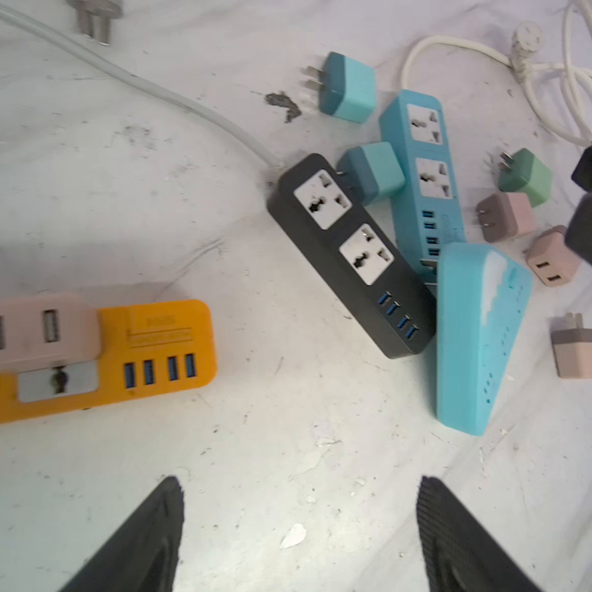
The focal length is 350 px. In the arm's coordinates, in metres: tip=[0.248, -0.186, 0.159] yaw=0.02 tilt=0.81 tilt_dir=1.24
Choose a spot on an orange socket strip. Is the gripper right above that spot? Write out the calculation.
Orange socket strip: at (159, 333)
Going straight down, the gripper lands at: (226, 449)
Error right in the picture ≈ -0.046 m
Error up in the picture ≈ 0.061 m
Picture right, in the arm's axes = (cos(yaw), sin(yaw)) = (cos(0.02), sin(0.02)) = (1.000, 0.020)
Picture up, in the arm's axes = (-sin(yaw), cos(yaw)) = (-0.020, 1.000)
Move = error right × picture right + error up × picture up = -0.046 × (1.000, 0.020) + 0.061 × (-0.020, 1.000) = (-0.047, 0.060) m
Goal = tip + move = (0.248, -0.186) + (-0.047, 0.060) = (0.201, -0.126) m
Distance to move = √((-0.047)² + 0.060²) = 0.076 m
Lined up (within 0.02 m)? 0.076 ≥ 0.02, so no
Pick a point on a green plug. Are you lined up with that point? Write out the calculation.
Green plug: at (526, 175)
Going straight down, the gripper lands at: (226, 449)
Error right in the picture ≈ 0.284 m
Error up in the picture ≈ 0.235 m
Picture right, in the arm's axes = (cos(yaw), sin(yaw)) = (cos(0.02), sin(0.02)) = (1.000, 0.020)
Picture up, in the arm's axes = (-sin(yaw), cos(yaw)) = (-0.020, 1.000)
Move = error right × picture right + error up × picture up = 0.284 × (1.000, 0.020) + 0.235 × (-0.020, 1.000) = (0.279, 0.241) m
Goal = tip + move = (0.248, -0.186) + (0.279, 0.241) = (0.527, 0.055) m
Distance to move = √(0.279² + 0.241²) = 0.369 m
Lined up (within 0.02 m)? 0.369 ≥ 0.02, so no
